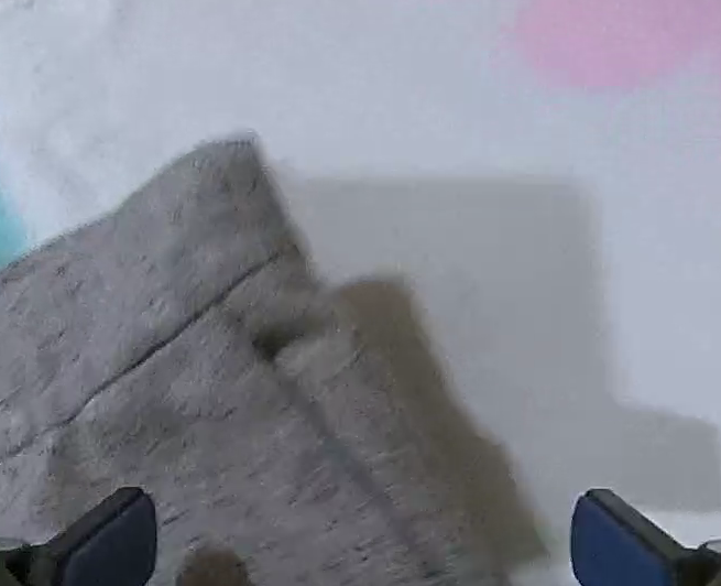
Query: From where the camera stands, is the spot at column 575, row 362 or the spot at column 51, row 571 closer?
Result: spot at column 51, row 571
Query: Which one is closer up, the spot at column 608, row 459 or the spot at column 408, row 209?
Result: spot at column 608, row 459
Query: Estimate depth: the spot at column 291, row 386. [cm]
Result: 17.3
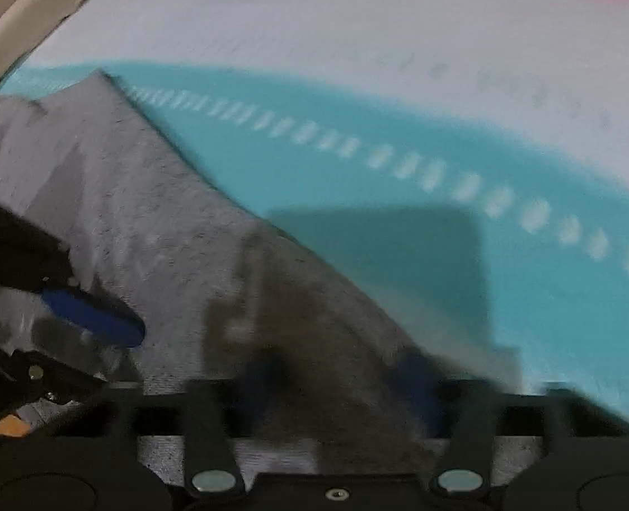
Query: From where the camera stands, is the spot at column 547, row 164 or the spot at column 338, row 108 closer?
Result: spot at column 547, row 164
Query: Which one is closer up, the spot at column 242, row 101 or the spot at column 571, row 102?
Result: spot at column 571, row 102
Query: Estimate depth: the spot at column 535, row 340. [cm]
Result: 13.7
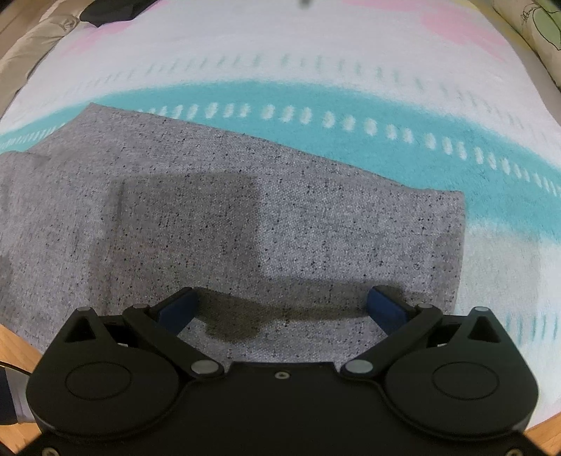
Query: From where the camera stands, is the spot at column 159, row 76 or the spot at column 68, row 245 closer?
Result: spot at column 68, row 245
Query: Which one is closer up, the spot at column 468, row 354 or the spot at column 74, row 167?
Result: spot at column 468, row 354
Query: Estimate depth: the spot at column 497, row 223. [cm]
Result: 14.4
